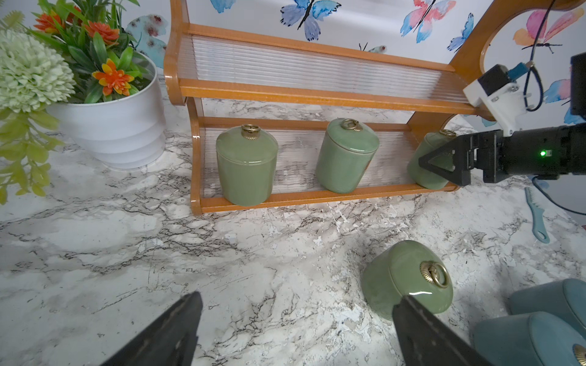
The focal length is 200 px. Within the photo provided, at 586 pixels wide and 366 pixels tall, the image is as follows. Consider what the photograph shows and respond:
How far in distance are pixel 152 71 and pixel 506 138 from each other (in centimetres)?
47.3

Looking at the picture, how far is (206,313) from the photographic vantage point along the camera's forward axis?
23.0 centimetres

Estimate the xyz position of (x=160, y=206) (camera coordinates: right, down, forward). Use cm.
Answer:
(-18.8, 2.7, 28.6)

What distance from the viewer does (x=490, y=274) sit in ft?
1.13

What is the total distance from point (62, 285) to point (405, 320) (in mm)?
325

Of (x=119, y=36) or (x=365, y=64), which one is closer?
(x=119, y=36)

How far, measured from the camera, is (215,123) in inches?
14.56

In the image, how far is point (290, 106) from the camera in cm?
49.2

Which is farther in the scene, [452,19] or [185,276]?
[452,19]

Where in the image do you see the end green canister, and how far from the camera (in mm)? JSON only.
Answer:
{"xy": [416, 169], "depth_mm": 369}

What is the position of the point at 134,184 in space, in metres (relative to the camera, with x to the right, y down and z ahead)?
(-0.233, -0.003, 0.297)

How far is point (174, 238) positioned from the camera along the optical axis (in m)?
0.27

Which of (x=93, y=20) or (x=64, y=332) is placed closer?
(x=64, y=332)

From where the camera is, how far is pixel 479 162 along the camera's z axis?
0.923 feet

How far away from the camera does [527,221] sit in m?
0.44

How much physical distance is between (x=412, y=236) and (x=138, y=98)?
438mm

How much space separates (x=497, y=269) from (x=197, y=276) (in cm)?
47.9

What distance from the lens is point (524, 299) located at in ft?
0.99
